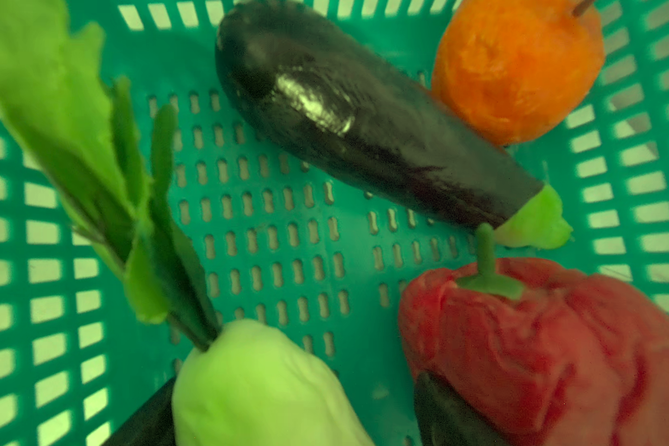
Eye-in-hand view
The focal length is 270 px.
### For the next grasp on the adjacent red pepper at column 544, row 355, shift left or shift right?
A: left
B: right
B

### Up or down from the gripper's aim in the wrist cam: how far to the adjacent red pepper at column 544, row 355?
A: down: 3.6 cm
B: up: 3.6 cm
B

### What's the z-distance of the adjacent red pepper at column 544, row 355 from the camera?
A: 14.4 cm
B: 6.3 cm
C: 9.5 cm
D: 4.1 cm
B

